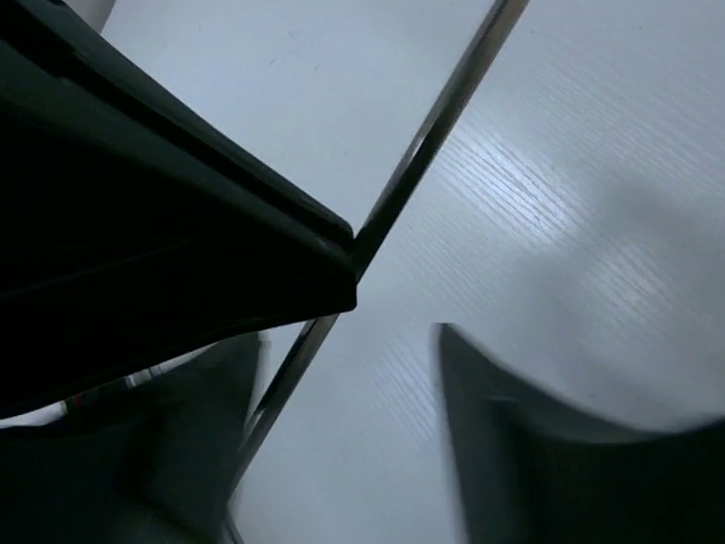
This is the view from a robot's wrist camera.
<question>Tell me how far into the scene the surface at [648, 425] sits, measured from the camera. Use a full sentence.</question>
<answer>The surface at [648, 425] has a depth from the camera of 33 millimetres.</answer>
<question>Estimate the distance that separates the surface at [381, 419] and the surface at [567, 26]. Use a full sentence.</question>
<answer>The surface at [567, 26] lies at a distance from the surface at [381, 419] of about 249 millimetres.</answer>
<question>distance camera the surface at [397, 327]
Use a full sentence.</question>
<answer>The surface at [397, 327] lies at roughly 297 millimetres from the camera.</answer>
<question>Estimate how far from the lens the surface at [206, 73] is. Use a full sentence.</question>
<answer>As far as I can tell, the surface at [206, 73] is 434 millimetres from the camera.</answer>
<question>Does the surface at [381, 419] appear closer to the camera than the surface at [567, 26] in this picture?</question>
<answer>no</answer>
